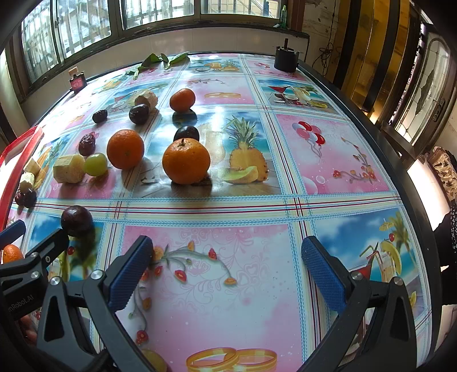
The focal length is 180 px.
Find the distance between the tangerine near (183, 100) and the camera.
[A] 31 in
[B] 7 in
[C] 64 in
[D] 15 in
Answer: B
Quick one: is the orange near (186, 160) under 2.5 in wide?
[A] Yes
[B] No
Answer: A
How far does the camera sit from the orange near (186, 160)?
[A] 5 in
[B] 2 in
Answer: A
